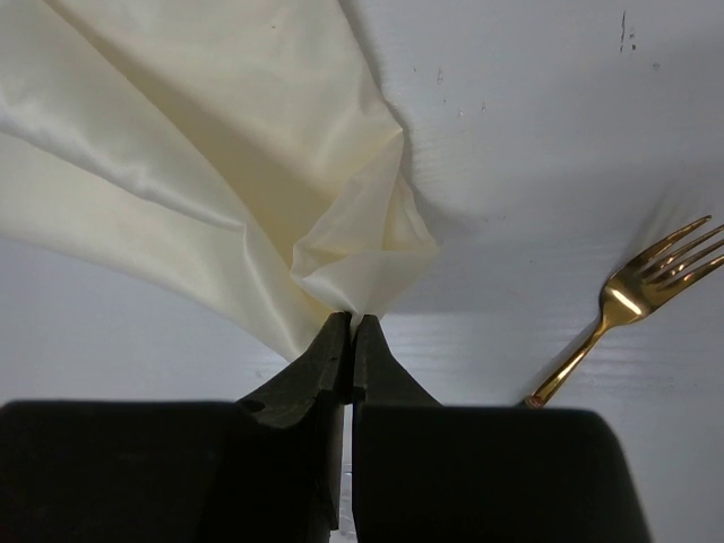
The z-distance from the camera to the point at (234, 50) is 19.5 centimeters.
Weighing the point at (42, 156) against the point at (360, 119) for camera distance, the nearer is the point at (360, 119).
The point at (535, 405) appears at a camera distance of 20.8 centimeters.
The distance between the lens and the point at (261, 381) is 24.5 centimeters.
Between the point at (377, 126) and the point at (369, 355), the lens is nearest to the point at (369, 355).
